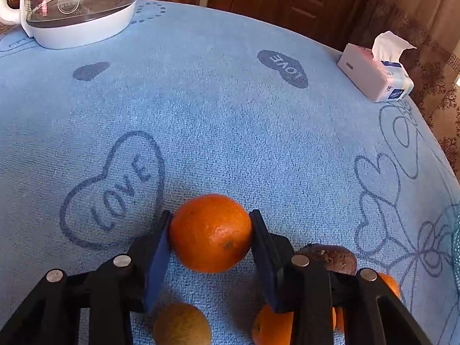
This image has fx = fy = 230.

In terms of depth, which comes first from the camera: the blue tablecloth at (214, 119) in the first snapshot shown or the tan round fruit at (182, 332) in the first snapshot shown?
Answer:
the tan round fruit
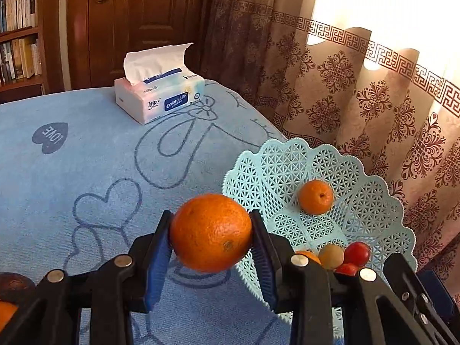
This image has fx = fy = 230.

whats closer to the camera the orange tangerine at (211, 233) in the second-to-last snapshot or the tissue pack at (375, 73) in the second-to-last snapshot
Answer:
the orange tangerine
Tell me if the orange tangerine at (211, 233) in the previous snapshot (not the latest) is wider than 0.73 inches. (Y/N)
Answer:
Y
